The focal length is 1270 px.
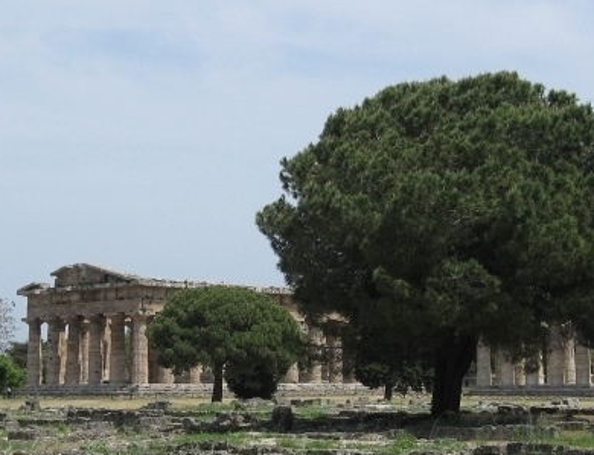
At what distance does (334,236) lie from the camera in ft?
114

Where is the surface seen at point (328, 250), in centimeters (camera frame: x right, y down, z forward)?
(89, 66, 3618)

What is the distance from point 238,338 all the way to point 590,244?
3462cm

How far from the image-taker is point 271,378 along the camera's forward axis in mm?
69019

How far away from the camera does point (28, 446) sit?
23.2 meters

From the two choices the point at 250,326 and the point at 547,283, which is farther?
the point at 250,326

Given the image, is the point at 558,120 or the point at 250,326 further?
the point at 250,326

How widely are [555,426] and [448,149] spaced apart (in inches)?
339

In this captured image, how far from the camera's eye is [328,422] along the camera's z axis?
36.1 metres

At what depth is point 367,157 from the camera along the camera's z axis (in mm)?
34694

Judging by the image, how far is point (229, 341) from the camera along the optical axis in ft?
213

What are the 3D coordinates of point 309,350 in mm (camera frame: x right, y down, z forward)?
(435, 4127, 42209)

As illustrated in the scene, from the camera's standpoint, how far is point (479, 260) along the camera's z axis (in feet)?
109

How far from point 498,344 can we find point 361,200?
5.65 meters

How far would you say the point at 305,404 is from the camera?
54.9 m

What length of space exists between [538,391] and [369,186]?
47.6 meters

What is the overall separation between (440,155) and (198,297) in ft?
113

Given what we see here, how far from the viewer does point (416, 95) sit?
37.8 metres

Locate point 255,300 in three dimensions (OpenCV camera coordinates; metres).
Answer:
(-2.23, 3.91, 67.51)

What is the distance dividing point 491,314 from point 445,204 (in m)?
3.04
